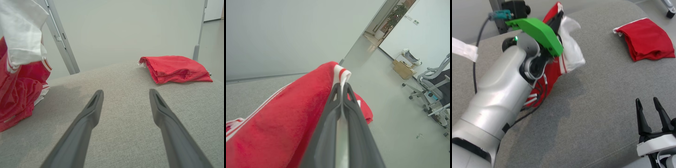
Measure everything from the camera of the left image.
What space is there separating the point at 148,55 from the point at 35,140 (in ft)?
2.689

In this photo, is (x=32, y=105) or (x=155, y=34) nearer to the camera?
(x=32, y=105)

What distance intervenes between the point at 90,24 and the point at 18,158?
696mm

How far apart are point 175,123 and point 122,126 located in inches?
6.77

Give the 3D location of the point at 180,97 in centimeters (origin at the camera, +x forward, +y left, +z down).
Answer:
(25.8, -16.2, 3.2)

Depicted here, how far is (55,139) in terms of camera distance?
233 millimetres

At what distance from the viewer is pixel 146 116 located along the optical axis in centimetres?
23.4

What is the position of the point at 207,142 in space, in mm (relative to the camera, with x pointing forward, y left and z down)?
(171, -157, 96)

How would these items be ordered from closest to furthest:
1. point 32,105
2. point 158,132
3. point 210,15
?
1. point 158,132
2. point 32,105
3. point 210,15

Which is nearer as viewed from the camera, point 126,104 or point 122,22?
point 126,104

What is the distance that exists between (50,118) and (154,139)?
0.236m

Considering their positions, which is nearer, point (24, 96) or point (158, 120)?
point (158, 120)

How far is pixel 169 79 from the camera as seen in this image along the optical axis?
298 millimetres

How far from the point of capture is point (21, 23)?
198 millimetres

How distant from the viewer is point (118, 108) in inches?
10.43

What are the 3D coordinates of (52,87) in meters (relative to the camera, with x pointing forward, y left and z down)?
(0.420, 0.208, 0.011)

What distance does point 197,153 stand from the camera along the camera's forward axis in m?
0.051

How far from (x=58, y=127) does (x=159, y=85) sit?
26.6 cm

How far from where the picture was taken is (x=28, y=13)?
20.7cm

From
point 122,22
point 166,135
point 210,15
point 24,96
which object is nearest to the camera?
point 166,135

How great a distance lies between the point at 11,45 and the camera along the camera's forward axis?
0.184 m

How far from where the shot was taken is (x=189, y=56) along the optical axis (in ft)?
2.979

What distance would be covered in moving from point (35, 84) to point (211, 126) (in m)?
0.408
